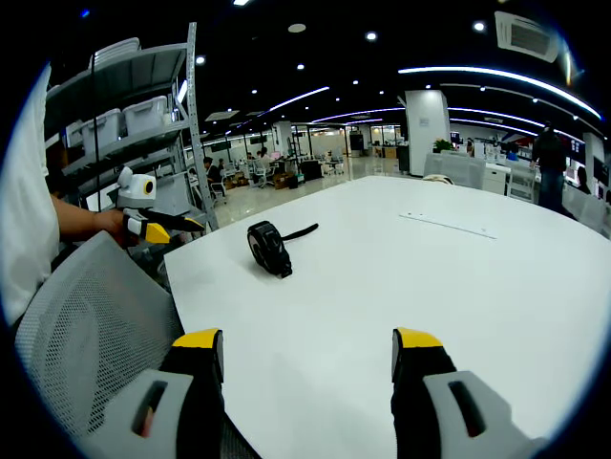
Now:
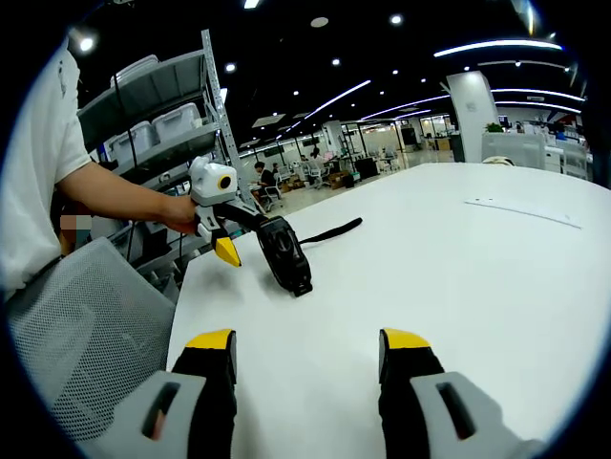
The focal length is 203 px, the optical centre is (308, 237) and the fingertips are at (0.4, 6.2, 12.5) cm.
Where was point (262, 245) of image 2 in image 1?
[253, 241]
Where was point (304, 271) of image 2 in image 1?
[285, 260]
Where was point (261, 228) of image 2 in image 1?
[255, 229]
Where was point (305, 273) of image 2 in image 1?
[287, 262]
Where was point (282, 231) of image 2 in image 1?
[272, 233]
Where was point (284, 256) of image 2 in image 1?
[274, 250]
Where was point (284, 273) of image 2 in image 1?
[272, 262]
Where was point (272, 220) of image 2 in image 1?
[263, 224]
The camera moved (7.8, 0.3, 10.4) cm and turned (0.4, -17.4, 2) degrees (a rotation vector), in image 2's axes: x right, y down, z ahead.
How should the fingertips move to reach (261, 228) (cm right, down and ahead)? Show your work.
In image 1: (255, 229)
Lens distortion: small
Corrected for the turn = (255, 229) rotated by (-0.4, 17.4, -2) degrees = (318, 231)
Parallax in x = 318 - 261 = 57 px
Pixels from centre = 318 - 308 = 10 px
Depth = (focal length * move right - pixels from centre * move ahead) / parallax = (203 * 7.8 - 10 * 10.4) / 57 = (1583.4 - 104) / 57 = 1479.4 / 57 = 26.0 cm
Right of the camera ≈ -6.2 cm
Down from the camera ≈ -1.2 cm
Offset = (right, down, depth) - fingertips = (-6.2, -1.2, 26.0) - (0.4, 6.2, 12.5) = (-6.6, -7.4, 13.5) cm
Between the fingers? no
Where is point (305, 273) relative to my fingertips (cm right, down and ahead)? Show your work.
In image 1: (287, 262)
Lens distortion: small
Corrected for the turn = (287, 262) rotated by (-0.4, 17.4, -2) degrees = (350, 263)
Parallax in x = 350 - 305 = 45 px
Pixels from centre = 350 - 308 = 42 px
Depth = (focal length * move right - pixels from centre * move ahead) / parallax = (203 * 7.8 - 42 * 10.4) / 45 = (1583.4 - 436.8) / 45 = 1146.6 / 45 = 25.5 cm
Right of the camera = (x - centre x) * depth / focal length = (305 - 308) * 25.5 / 203 = -0.4 cm
Down from the camera = (y - centre y) * depth / focal length = (273 - 237) * 25.5 / 203 = 4.5 cm
Offset = (right, down, depth) - fingertips = (-0.4, 4.5, 25.5) - (0.4, 6.2, 12.5) = (-0.8, -1.7, 13.0) cm
Between the fingers? no
